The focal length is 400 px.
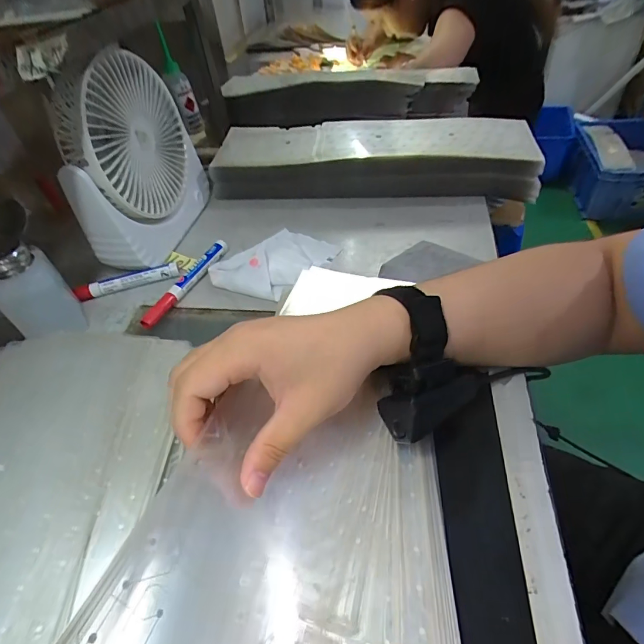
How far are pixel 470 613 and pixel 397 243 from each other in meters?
0.358

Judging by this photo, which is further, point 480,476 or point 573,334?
point 573,334

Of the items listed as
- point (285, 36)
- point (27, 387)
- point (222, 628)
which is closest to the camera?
point (222, 628)

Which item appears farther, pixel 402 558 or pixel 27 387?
pixel 27 387

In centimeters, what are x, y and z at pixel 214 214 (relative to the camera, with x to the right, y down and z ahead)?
(-15.1, -15.1, 56.4)

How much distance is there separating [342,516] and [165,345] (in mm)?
221

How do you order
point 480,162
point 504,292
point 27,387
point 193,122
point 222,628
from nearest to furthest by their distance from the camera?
point 222,628
point 504,292
point 27,387
point 480,162
point 193,122

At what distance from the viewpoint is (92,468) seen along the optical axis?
27.5 centimetres

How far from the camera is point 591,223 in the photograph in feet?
7.388

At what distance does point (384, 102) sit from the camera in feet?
2.088

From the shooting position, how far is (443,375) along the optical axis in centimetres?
27.2

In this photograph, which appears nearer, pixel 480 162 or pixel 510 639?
pixel 510 639

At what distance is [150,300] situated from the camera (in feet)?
1.483

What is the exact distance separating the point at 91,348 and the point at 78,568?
172 mm

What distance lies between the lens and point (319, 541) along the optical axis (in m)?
0.231

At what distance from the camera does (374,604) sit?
0.211m

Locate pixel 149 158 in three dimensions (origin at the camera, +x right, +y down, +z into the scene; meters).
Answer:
(-0.196, -0.186, 0.454)

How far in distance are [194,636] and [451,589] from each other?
0.450 feet

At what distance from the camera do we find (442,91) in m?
0.666

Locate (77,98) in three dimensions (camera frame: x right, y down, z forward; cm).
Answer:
(-22.2, -20.2, 36.3)

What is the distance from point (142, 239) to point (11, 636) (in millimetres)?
358

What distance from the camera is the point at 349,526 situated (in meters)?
0.237

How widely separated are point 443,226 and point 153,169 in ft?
1.149
